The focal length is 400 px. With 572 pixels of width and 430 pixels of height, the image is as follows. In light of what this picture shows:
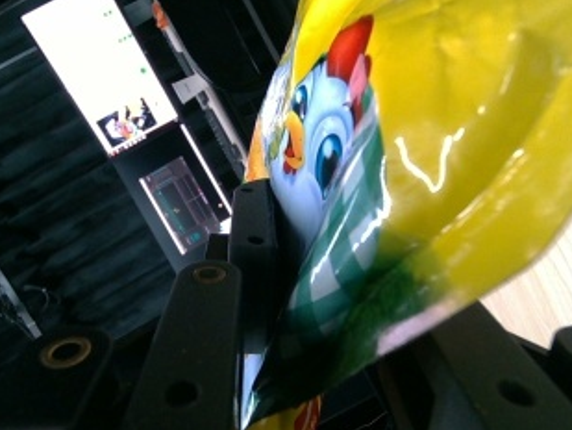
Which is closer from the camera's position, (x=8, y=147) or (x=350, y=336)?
(x=350, y=336)

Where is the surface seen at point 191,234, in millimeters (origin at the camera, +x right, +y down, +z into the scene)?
(-462, 95, 1945)

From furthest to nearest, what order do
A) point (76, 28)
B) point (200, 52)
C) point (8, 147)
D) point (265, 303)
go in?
1. point (8, 147)
2. point (76, 28)
3. point (200, 52)
4. point (265, 303)

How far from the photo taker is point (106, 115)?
1.80m

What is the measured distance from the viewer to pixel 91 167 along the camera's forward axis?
238.9cm

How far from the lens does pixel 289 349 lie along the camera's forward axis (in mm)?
75

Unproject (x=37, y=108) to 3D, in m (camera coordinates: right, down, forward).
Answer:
(-1.485, -0.638, 2.326)

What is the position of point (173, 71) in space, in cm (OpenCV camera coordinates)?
(-52.2, -66.2, 182.9)

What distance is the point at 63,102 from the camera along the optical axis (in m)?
2.33

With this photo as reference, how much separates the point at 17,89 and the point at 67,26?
0.88m

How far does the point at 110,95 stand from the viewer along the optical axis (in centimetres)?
178.0

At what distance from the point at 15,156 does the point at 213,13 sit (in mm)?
1841

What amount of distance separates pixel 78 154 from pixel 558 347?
2.68 meters

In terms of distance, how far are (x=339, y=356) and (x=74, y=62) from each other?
2.04m

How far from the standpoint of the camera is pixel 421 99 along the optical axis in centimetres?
5.3

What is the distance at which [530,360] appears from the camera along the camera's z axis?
0.192 ft

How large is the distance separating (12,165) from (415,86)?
287.2 cm

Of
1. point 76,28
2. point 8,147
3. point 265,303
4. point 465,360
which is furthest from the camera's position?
point 8,147

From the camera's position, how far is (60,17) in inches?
66.93

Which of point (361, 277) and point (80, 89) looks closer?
point (361, 277)

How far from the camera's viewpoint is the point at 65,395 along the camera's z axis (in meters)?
0.05

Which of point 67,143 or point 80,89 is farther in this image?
point 67,143

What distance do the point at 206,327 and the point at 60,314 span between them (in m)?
2.91
